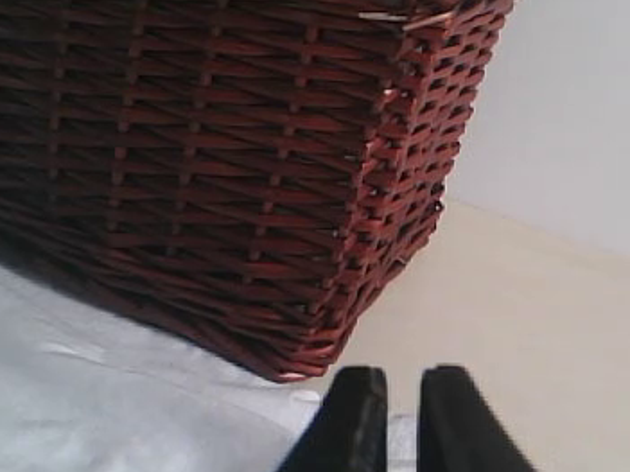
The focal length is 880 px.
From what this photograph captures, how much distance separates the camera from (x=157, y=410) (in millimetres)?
427

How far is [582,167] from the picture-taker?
66.2cm

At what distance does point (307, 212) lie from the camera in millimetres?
425

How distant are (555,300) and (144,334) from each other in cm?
27.6

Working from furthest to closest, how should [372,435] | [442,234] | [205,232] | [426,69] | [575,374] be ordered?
[442,234] → [575,374] → [205,232] → [426,69] → [372,435]

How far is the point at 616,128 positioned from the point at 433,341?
242mm

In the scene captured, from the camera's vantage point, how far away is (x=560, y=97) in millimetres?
647

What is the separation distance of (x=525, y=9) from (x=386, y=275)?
9.24 inches

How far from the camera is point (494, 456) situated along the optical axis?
0.092 metres

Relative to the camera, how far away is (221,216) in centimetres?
44.2

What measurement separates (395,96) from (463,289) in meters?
0.224

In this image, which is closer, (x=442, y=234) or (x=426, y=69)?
(x=426, y=69)

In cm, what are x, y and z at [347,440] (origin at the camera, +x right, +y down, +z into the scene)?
(0.4, 2.2, 9.5)

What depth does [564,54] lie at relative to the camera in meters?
0.632

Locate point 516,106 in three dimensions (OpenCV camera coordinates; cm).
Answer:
(15.3, -9.9, 66.2)

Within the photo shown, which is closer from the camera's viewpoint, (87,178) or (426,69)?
(426,69)

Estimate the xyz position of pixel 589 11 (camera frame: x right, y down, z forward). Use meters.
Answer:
(0.197, -0.161, 0.613)

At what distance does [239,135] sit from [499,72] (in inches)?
12.00

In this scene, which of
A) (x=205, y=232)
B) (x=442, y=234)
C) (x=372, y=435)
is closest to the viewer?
(x=372, y=435)

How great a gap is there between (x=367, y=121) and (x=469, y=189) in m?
0.326

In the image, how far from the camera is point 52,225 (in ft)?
1.591

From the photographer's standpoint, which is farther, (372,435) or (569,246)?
(569,246)

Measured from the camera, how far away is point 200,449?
408 millimetres
